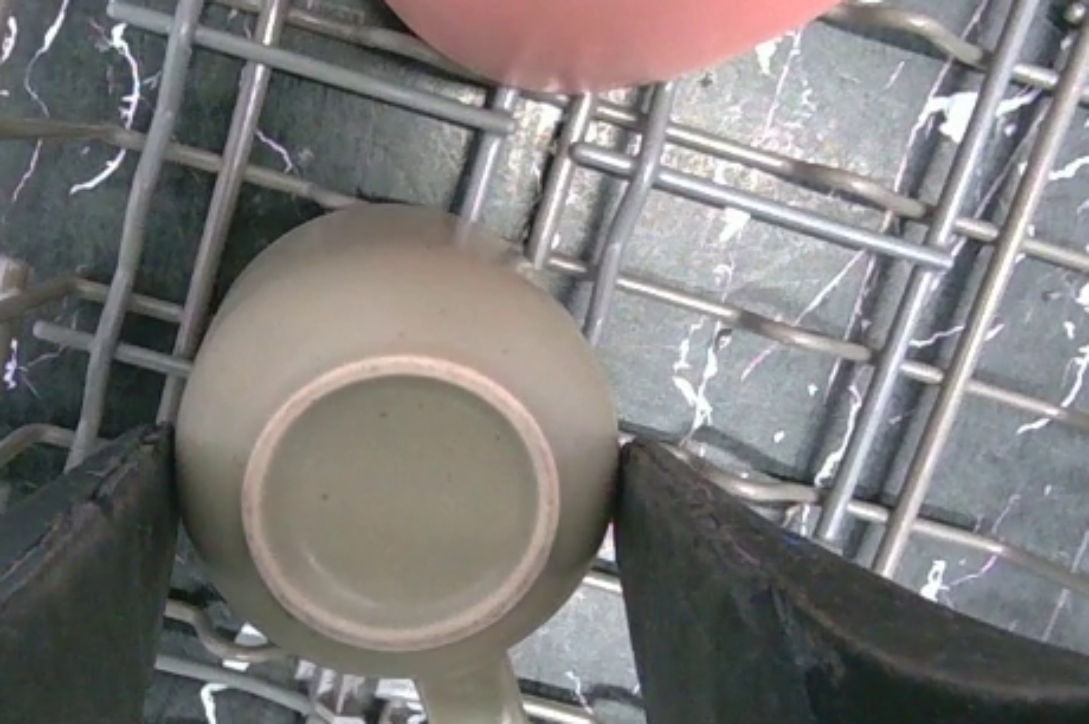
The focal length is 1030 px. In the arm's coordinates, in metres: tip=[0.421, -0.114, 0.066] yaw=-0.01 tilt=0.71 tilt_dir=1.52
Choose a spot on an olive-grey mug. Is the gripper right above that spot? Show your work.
Olive-grey mug: pixel (396, 495)
Where the gripper would land: (393, 457)
Offset right in the image ≈ 0.000 m
Offset up in the image ≈ 0.001 m
Image right, in the arm's axes = (cos(yaw), sin(yaw)) = (cos(-0.01), sin(-0.01)) = (1.000, -0.010)
Image up, in the arm's axes = (-sin(yaw), cos(yaw)) = (0.010, 1.000)
Move = offset right × image right + offset up × image up = 0.000 × (1.000, -0.010) + 0.001 × (0.010, 1.000) = (0.000, 0.001) m
Target = tip + move = (0.421, -0.114) + (0.000, 0.001) = (0.421, -0.113) m
Length of the move = √(0.000² + 0.001²) = 0.001 m
Lined up (within 0.02 m)? 0.001 < 0.02, so yes
